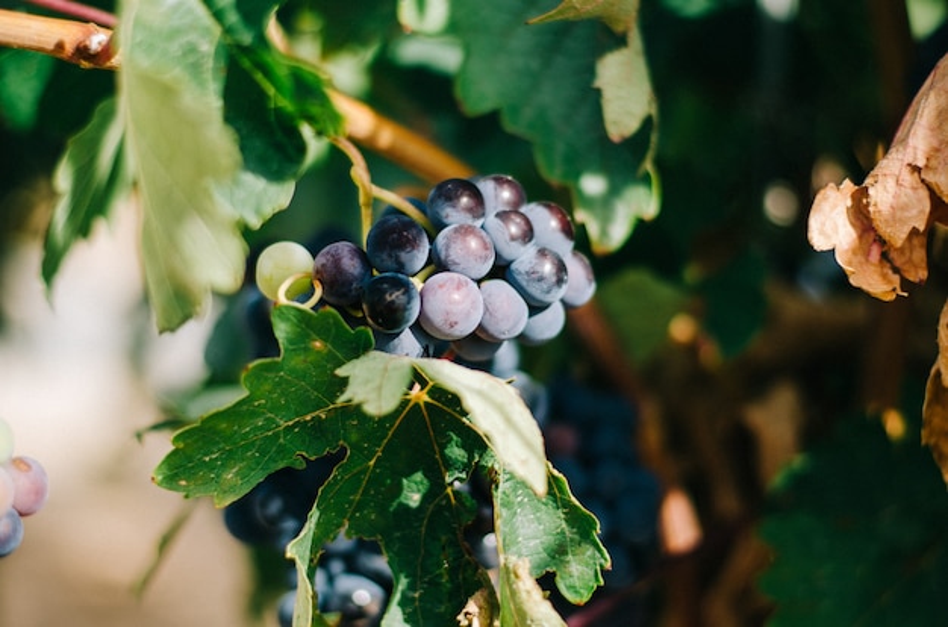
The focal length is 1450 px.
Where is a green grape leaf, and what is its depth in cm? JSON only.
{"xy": [388, 467], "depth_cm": 34.1}
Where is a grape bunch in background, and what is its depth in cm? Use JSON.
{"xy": [447, 271], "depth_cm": 33.9}
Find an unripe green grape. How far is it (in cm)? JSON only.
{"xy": [283, 270], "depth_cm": 34.2}
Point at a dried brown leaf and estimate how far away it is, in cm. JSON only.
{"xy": [853, 238], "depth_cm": 33.3}
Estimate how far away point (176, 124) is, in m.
0.294
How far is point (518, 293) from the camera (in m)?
0.349
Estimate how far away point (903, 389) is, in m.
0.490
